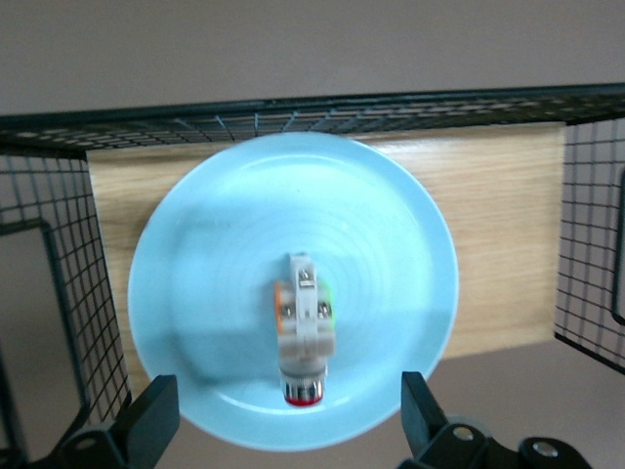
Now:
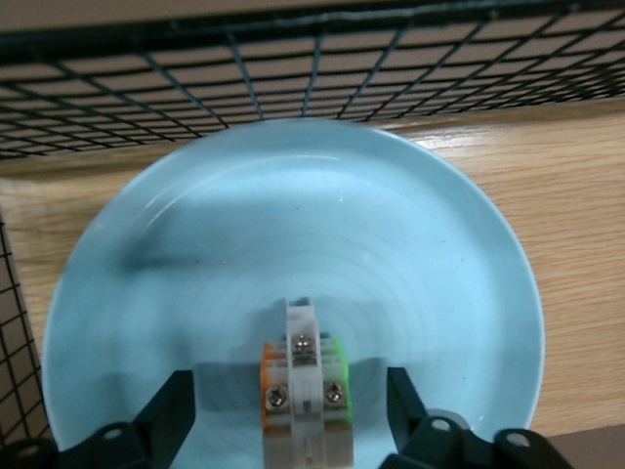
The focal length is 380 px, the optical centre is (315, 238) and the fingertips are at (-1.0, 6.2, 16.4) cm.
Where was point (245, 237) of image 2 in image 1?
[262, 210]
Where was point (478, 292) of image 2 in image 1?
[417, 253]
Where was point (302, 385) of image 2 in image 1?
[304, 301]
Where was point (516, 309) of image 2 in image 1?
[441, 267]
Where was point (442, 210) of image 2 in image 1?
[395, 195]
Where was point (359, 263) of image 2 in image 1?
[339, 229]
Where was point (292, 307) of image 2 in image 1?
[294, 256]
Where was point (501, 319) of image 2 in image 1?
[431, 273]
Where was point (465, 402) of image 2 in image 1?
[407, 329]
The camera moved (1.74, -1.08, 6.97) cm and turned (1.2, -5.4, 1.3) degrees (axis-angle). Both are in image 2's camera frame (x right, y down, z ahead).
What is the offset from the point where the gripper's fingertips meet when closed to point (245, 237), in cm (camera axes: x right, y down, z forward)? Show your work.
Match in image 1: (262, 210)
Lens distortion: small
With the camera's turn undone = (262, 210) rotated by (-1.2, 5.4, -1.3) degrees = (298, 219)
Disparity in x = 298 - 245 = 53 px
Pixels from centre = 298 - 315 = -17 px
Depth = (focal length * move right - pixels from centre * move ahead) / disparity = (380 * 1.74 - (-17) * 6.97) / 53 = (661.2 - (-118.49)) / 53 = 779.69 / 53 = 14.7 cm
Right of the camera = (x - centre x) * depth / focal length = (245 - 315) * 14.7 / 380 = -2.7 cm
Down from the camera = (y - centre y) * depth / focal length = (237 - 238) * 14.7 / 380 = 0.0 cm
Offset = (right, down, depth) - fingertips = (-2.7, 0.0, 14.7) - (-1.0, 6.2, 16.4) = (-1.7, -6.2, -1.7) cm
If I closed now, would that point be between the fingertips? no
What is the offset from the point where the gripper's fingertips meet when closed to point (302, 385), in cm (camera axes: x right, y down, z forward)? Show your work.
Match in image 1: (304, 301)
Lens distortion: small
With the camera's turn undone = (304, 301) rotated by (-1.2, 5.4, -1.3) degrees = (341, 309)
Disparity in y = 309 - 385 = -76 px
Pixels from centre = 309 - 238 = 71 px
Depth = (focal length * move down - pixels from centre * move ahead) / disparity = (380 * (-1.08) - 71 * 6.97) / (-76) = (-410.4 - 494.87) / (-76) = -905.27 / (-76) = 11.9 cm
Right of the camera = (x - centre x) * depth / focal length = (302 - 315) * 11.9 / 380 = -0.4 cm
Down from the camera = (y - centre y) * depth / focal length = (385 - 238) * 11.9 / 380 = 4.6 cm
Offset = (right, down, depth) - fingertips = (-0.4, 4.6, 11.9) - (-1.0, 6.2, 16.4) = (0.6, -1.6, -4.5) cm
If I closed now, would that point be between the fingertips? no
